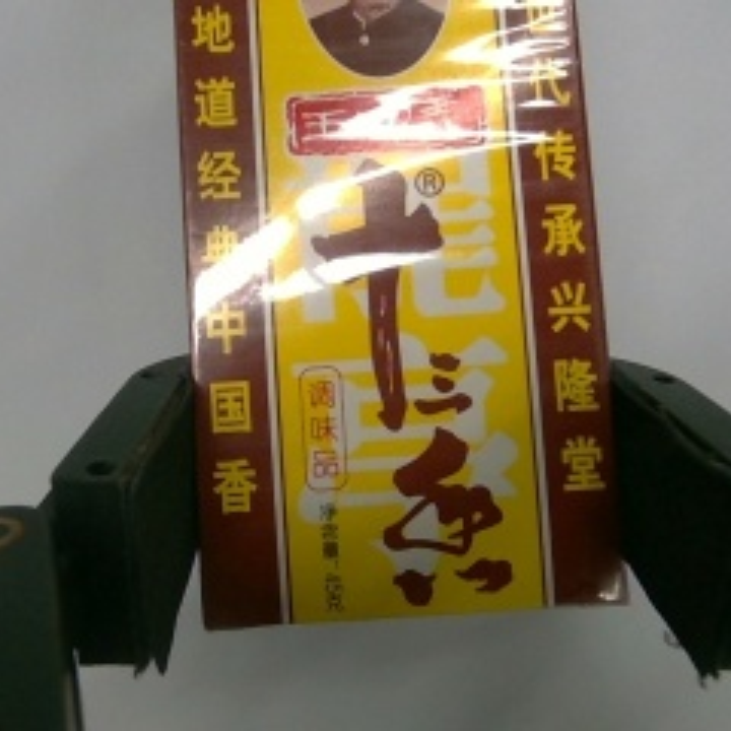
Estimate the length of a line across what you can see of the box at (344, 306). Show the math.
Actual size ≈ 5.1 cm
Edge pixels: (192, 314), (600, 294)
Size in the image = √((600 - 192)² + (314 - 294)²) = 408 px
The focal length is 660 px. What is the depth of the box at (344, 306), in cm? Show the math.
Distance = focal length × actual size / size in the image = 660 × 5.1 / 408 = 8.2 cm
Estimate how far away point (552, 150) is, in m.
0.082
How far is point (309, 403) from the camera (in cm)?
8.2
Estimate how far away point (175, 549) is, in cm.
7.5
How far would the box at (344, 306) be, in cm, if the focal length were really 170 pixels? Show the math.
Distance = focal length × actual size / size in the image = 170 × 5.1 / 408 = 2.1 cm
